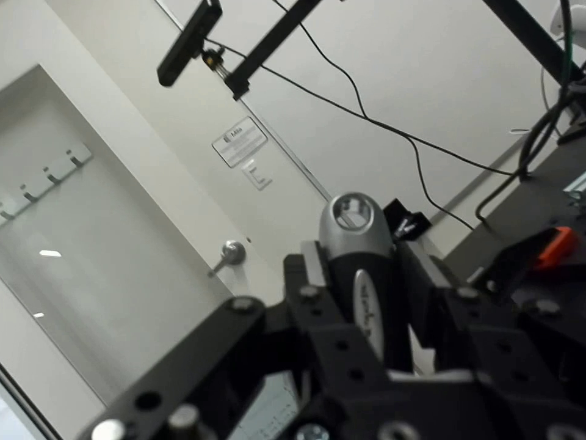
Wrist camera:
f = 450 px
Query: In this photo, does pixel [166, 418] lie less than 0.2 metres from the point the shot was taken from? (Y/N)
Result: Y
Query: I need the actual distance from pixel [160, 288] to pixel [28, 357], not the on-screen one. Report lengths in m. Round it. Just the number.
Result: 0.5
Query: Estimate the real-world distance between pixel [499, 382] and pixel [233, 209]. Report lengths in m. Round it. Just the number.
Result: 1.6
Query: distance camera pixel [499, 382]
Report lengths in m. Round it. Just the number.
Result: 0.1
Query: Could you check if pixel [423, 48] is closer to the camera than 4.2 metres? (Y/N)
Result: Y
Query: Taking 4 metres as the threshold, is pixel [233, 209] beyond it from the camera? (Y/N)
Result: N
